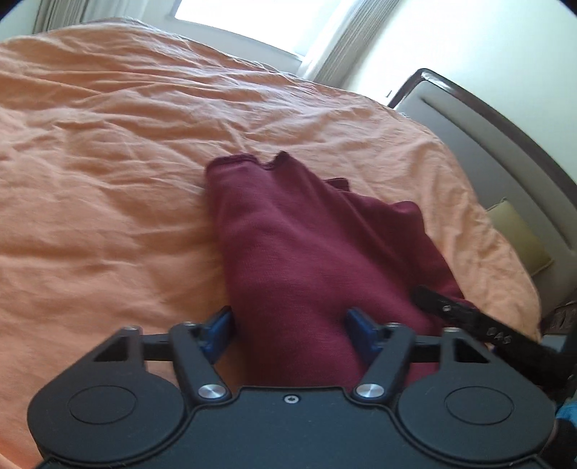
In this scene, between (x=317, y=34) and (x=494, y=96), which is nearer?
(x=494, y=96)

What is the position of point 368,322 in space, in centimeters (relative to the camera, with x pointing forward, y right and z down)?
(12.1, 3.6, 3.5)

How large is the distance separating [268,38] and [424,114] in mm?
1876

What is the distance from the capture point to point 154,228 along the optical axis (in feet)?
0.555

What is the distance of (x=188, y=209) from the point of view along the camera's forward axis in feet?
0.632

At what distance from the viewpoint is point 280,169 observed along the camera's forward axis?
223mm

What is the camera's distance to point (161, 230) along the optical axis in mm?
171

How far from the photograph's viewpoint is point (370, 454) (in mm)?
40

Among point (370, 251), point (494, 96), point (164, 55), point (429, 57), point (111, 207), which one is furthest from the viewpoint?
point (429, 57)

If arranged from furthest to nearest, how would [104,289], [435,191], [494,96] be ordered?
1. [494,96]
2. [435,191]
3. [104,289]

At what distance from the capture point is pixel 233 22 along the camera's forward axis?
6.279 feet

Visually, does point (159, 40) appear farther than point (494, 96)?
No

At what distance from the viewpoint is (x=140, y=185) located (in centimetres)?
18.3

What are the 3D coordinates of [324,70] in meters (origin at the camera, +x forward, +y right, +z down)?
(2.221, 0.318, -1.735)

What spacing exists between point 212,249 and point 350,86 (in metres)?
2.743

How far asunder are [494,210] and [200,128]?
122.3cm

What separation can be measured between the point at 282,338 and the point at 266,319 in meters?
0.013

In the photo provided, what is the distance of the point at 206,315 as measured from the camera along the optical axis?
0.151 meters

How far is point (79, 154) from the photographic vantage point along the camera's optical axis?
6.66 inches

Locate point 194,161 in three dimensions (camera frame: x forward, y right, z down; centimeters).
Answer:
(23.4, -9.2, -8.2)

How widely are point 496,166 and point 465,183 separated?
61.9cm

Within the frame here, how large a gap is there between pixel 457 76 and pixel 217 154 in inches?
75.15

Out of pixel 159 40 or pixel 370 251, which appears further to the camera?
pixel 159 40
